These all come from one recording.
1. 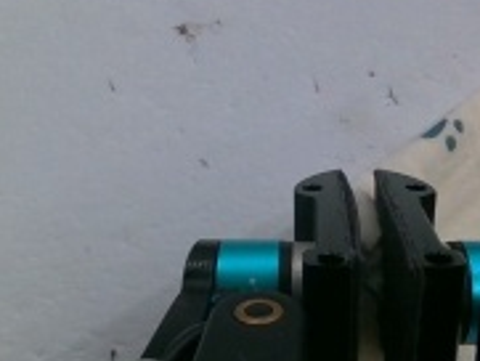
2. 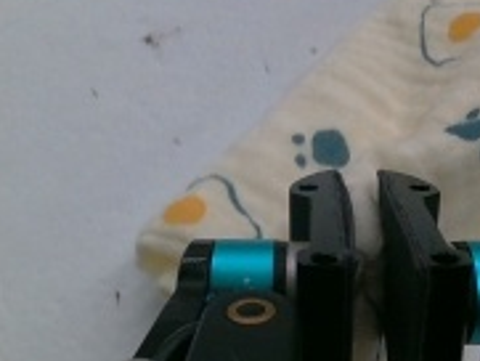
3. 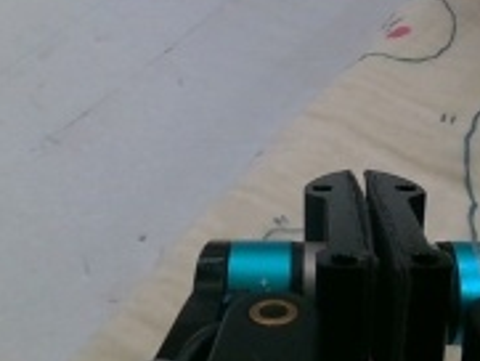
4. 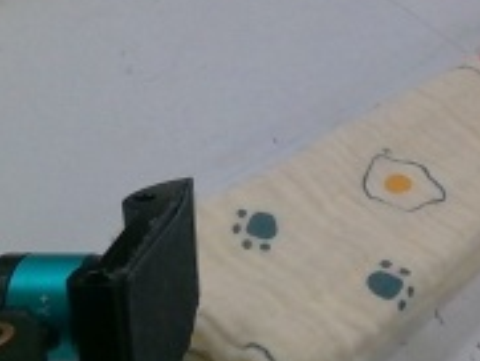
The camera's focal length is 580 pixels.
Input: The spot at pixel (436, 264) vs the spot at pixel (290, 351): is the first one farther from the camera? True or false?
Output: True.
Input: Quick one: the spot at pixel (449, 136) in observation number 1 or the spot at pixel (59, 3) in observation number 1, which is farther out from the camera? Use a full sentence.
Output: Comparing how far the spot at pixel (59, 3) in observation number 1 and the spot at pixel (449, 136) in observation number 1 are from the camera, the farther is the spot at pixel (59, 3) in observation number 1.
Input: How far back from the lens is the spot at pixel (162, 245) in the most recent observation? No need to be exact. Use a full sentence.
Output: The spot at pixel (162, 245) in the most recent observation appears at a camera distance of 9 cm.
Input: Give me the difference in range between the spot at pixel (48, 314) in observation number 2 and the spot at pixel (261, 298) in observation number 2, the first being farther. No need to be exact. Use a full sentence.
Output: The depth gap between the spot at pixel (261, 298) in observation number 2 and the farther spot at pixel (48, 314) in observation number 2 is 6 cm.
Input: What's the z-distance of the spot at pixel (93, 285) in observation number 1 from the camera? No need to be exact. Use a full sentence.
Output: The spot at pixel (93, 285) in observation number 1 has a depth from the camera of 12 cm.
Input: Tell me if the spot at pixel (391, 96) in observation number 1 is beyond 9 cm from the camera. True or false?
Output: True.
